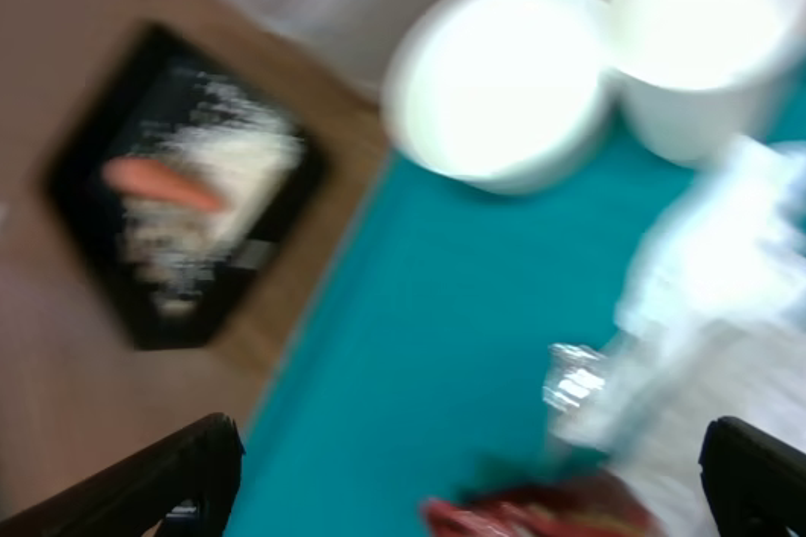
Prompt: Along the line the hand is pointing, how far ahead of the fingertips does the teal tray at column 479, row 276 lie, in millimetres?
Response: About 174mm

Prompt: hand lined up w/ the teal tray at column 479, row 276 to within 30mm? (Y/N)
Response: N

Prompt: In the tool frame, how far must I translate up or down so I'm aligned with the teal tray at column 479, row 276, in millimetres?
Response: Down 50mm

